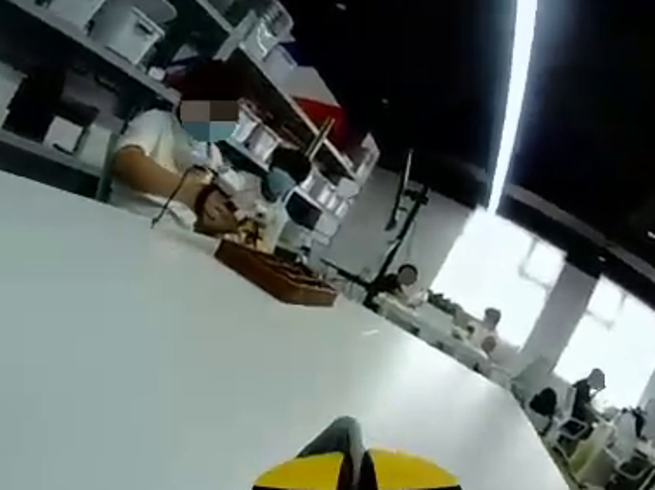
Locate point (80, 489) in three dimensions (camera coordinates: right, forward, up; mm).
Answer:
(-130, 123, -116)

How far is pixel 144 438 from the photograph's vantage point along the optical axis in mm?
192

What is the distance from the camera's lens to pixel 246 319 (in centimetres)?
56.8

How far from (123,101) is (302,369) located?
251.2 centimetres

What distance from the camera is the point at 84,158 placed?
5.852ft

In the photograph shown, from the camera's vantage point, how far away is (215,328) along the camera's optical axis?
46.2 centimetres

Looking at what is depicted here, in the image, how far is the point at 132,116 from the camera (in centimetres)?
229.7

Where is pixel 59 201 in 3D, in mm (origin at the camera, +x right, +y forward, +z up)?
(-532, 587, 104)

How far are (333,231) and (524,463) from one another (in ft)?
14.511

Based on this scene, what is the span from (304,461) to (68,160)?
2013mm

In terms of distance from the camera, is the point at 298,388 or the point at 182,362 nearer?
the point at 182,362

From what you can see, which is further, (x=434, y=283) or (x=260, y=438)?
(x=434, y=283)

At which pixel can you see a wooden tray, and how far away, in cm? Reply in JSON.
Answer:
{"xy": [278, 277], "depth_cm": 85.2}

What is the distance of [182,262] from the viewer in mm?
699

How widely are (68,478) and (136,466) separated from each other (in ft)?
0.157

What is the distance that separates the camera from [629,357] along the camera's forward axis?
4242mm

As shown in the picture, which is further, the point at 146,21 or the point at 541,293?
the point at 541,293

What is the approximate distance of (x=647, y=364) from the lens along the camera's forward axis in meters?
4.091
